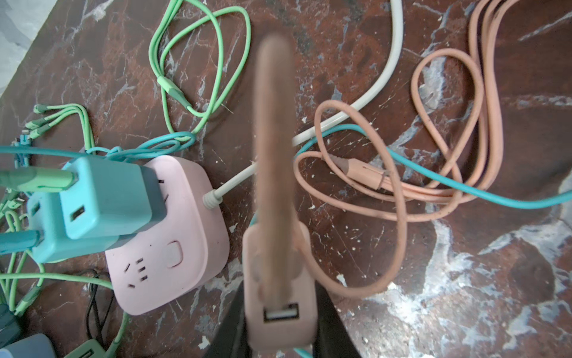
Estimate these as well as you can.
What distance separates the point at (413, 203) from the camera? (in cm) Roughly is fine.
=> About 12 centimeters.
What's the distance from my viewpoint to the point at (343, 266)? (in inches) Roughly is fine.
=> 5 inches.
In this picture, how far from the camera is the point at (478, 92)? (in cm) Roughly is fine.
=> Close to 11 centimeters.
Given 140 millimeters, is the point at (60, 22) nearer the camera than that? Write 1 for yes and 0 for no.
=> 0
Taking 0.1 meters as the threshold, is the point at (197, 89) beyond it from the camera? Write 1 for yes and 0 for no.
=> 1
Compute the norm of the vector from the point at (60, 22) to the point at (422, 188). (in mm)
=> approx 475 millimeters
